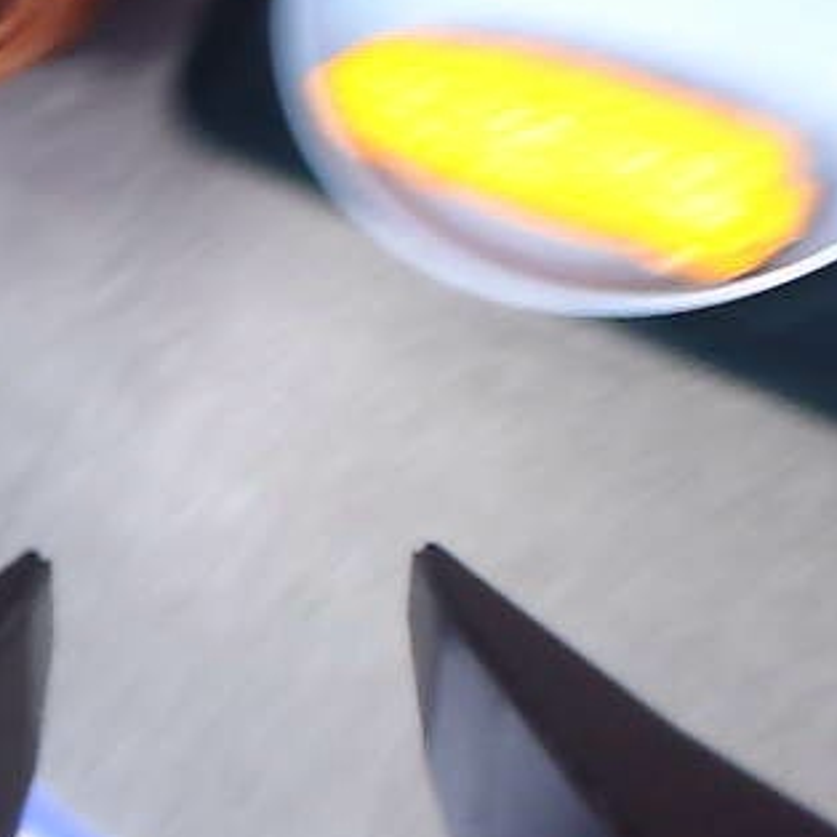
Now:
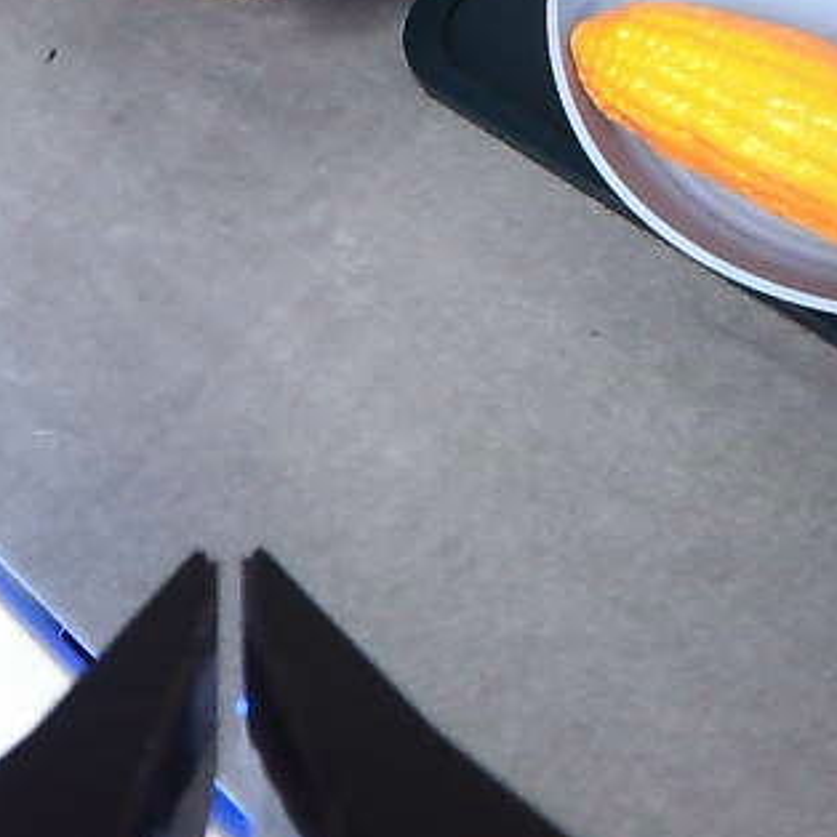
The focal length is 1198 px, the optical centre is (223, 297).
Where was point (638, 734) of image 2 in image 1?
hidden
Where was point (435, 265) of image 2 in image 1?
[240, 317]
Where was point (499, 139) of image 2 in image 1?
[281, 183]
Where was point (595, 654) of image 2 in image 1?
hidden
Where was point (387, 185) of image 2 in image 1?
[184, 245]
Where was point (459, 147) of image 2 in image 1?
[245, 197]
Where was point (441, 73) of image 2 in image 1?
[216, 127]
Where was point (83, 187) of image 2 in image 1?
out of view
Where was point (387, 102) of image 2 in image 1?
[172, 163]
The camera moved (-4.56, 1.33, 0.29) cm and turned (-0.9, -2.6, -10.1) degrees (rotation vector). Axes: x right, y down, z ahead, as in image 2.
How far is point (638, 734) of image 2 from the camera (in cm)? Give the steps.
Same point in image 1: hidden, so can't triangulate
Estimated depth ≈ 32.5 cm
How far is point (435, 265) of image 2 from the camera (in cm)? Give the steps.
Same point in image 1: (240, 317)
Lens distortion: small
With the camera's turn undone = (240, 317) rotated by (0.9, 2.6, 10.1) degrees = (292, 306)
Parallax in x = 292 − 435 = -143 px
Pixels from centre = 292 − 223 = 69 px
Depth = (focal length × move right − pixels from centre × move ahead) ÷ parallax = (1198 × (-4.56) − 69 × 0.29) ÷ (-143) = (-5462.88 − 20.01) ÷ (-143) = -5482.89 ÷ (-143) = 38.3 cm
